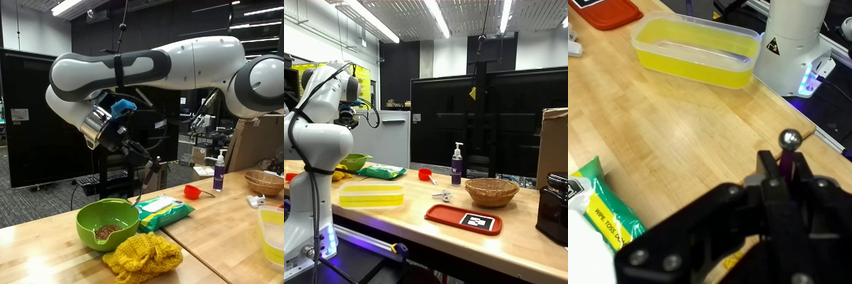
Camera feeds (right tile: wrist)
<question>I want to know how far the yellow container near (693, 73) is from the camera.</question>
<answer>approx. 53.3 cm</answer>
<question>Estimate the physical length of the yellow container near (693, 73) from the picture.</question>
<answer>approx. 23.2 cm</answer>
